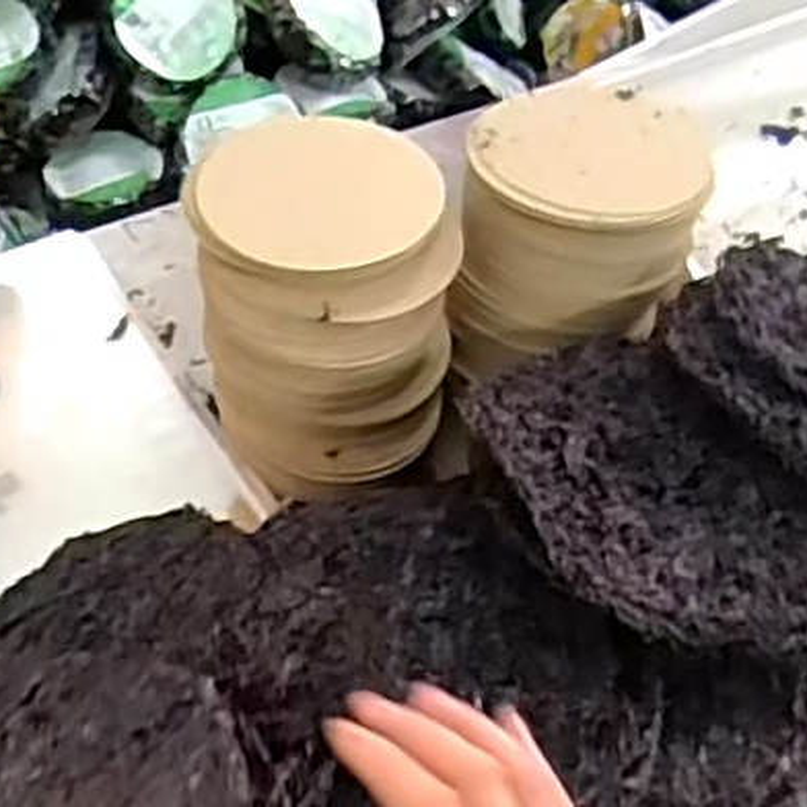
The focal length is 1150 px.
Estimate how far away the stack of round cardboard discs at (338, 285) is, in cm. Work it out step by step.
Edge pixels: (315, 115), (315, 499)
Actual span ≈ 24.0 cm
Span in pixels = 499 − 115 = 384 px
Depth = focal length × actual span ÷ span in pixels = 1150 × 24.0 ÷ 384 = 71.9 cm
